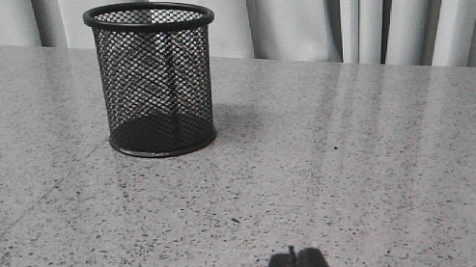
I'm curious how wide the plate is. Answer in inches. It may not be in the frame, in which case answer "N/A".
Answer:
N/A
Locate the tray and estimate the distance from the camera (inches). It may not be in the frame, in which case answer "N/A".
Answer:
N/A
